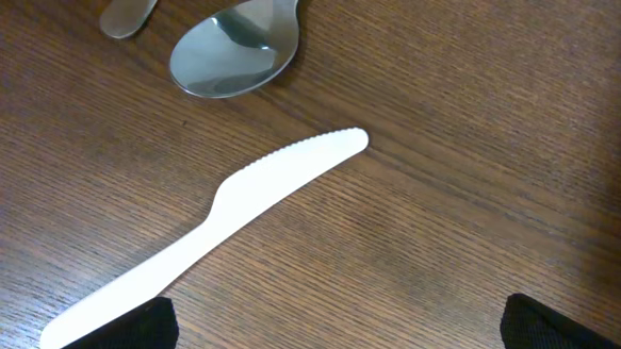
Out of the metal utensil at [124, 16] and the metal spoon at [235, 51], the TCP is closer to the metal spoon.
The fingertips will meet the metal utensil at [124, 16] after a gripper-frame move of 10.5 cm left, 7.6 cm up and 11.6 cm forward.
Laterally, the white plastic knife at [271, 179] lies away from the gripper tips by 3.2 cm left.
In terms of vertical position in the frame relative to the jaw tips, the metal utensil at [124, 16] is further up.
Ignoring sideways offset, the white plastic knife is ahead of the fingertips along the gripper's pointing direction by 7.6 cm.
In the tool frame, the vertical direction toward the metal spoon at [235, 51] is up.
